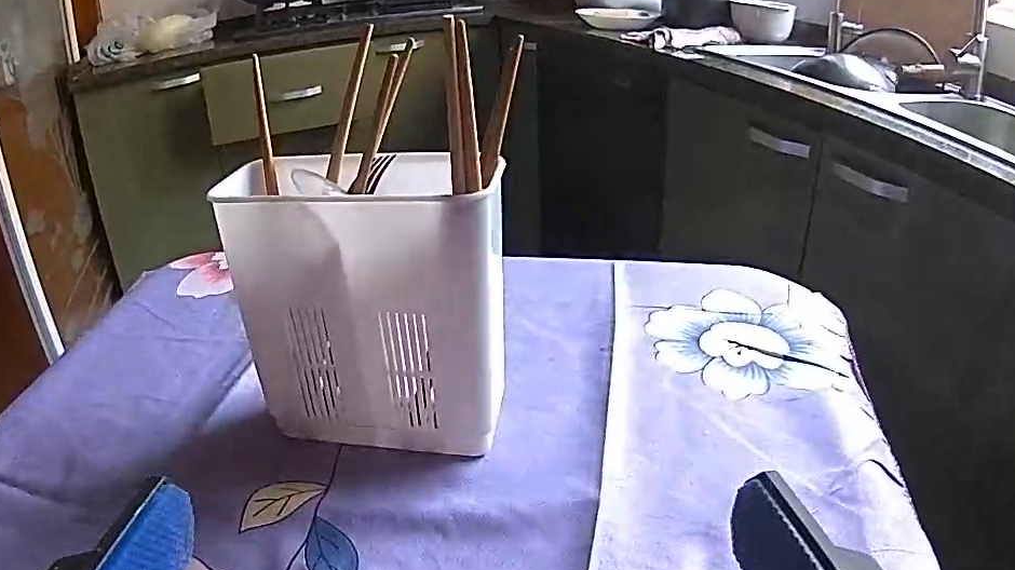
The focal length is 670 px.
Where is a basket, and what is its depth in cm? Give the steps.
Location: (366, 299)
Edges: (239, 303), (503, 305)
Size in pixels = √((503 − 239)² + (305 − 303)²) = 264 px
Actual size ≈ 13.9 cm
Depth = focal length × actual size / size in pixels = 670 × 13.9 / 264 = 35.3 cm
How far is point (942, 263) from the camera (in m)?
0.632
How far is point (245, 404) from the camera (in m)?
0.423
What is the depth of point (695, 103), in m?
1.065
